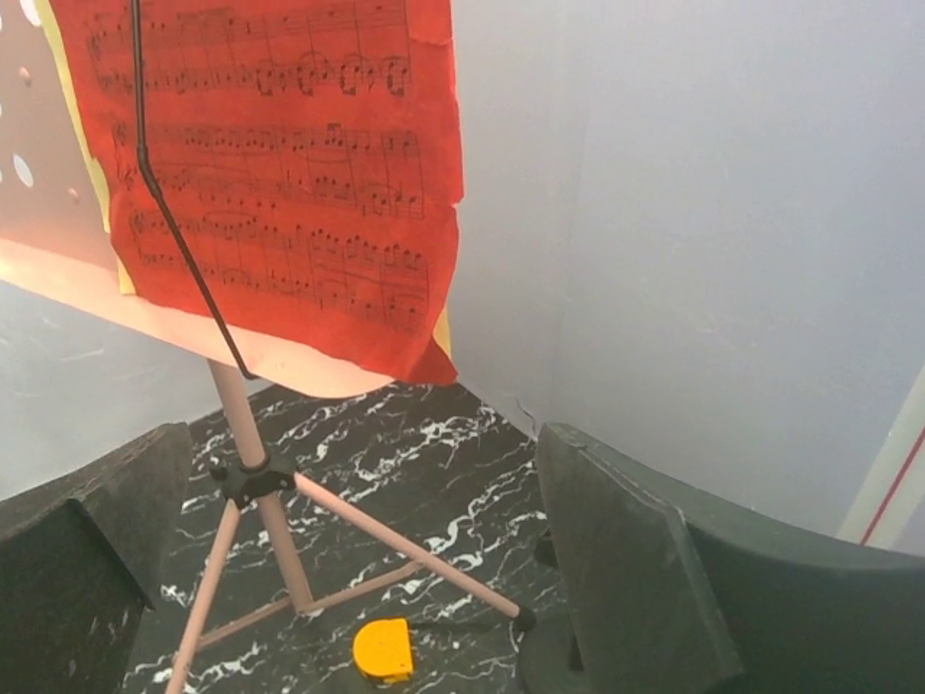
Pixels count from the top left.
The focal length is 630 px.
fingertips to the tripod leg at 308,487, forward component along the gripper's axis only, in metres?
Looks like 0.166 m.
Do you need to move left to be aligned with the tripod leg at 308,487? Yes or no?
Yes
